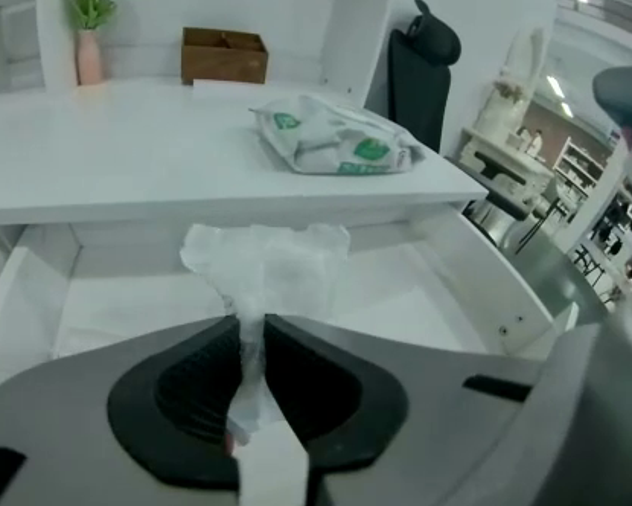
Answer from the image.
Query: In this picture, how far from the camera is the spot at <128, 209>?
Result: 4.3 in
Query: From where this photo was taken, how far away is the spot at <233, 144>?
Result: 7.7 in
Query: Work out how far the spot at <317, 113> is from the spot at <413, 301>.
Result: 10.2 in
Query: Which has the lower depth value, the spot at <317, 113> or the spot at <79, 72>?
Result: The spot at <317, 113>
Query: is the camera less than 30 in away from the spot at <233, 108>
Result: Yep
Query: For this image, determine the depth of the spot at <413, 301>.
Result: 12.3 in
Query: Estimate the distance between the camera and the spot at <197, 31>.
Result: 13.2 in
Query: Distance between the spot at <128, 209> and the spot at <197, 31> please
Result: 22.2 in
